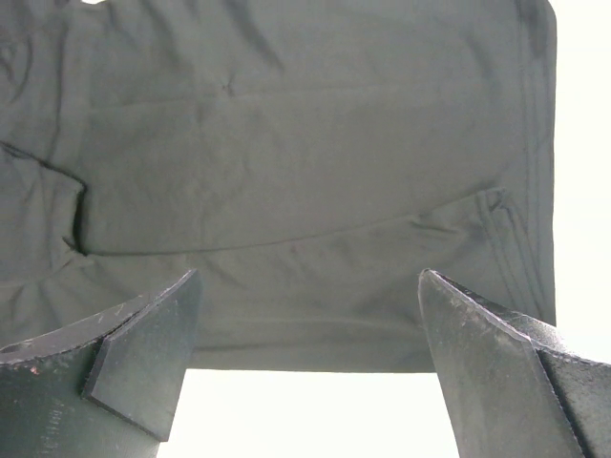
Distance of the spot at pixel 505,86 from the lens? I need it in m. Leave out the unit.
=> 0.257
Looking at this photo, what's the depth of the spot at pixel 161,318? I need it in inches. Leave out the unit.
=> 4.4
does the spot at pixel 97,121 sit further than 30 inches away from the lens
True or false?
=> False
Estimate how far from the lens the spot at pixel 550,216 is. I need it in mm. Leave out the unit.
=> 254
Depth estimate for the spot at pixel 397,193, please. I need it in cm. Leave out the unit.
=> 27.9
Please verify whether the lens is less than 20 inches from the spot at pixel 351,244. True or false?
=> True
